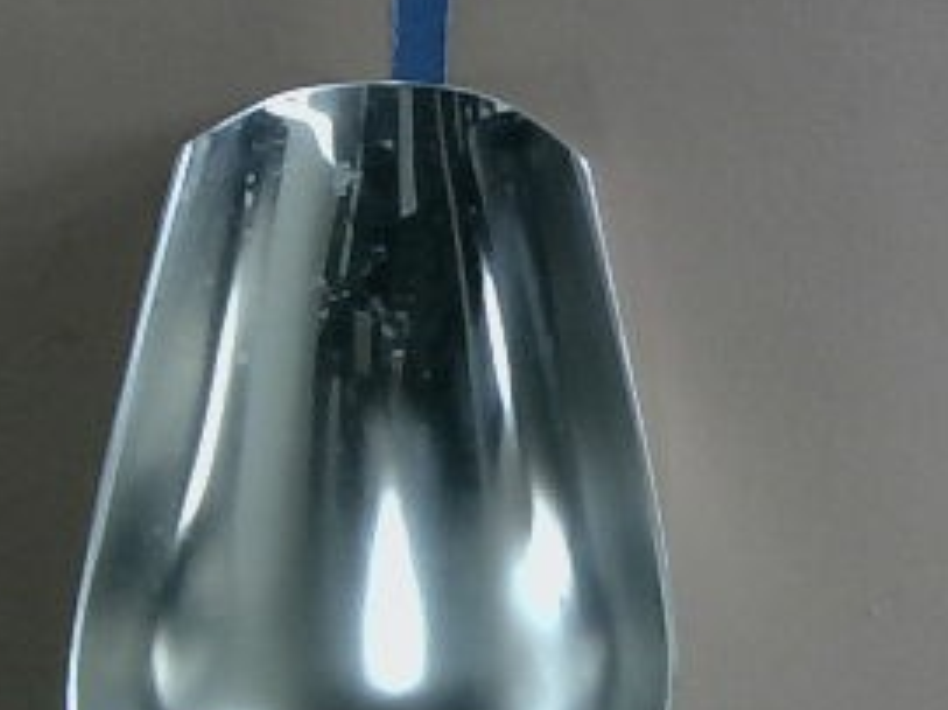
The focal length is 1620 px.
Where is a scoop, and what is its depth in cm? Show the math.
Pixel: (376, 550)
Edges: (89, 540), (659, 540)
Apparent size = 659 − 89 = 570 px
True size ≈ 9.7 cm
Distance = focal length × true size / apparent size = 1620 × 9.7 / 570 = 27.6 cm
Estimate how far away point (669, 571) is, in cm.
30.7
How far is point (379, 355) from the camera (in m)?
0.281
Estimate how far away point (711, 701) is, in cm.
30.9
